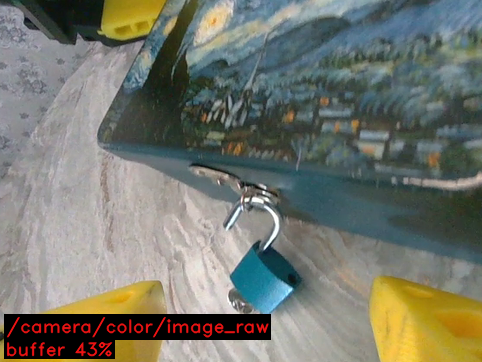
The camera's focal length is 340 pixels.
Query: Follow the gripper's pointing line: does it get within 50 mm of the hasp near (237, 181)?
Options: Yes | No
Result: Yes
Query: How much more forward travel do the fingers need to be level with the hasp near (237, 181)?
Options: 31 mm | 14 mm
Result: 31 mm
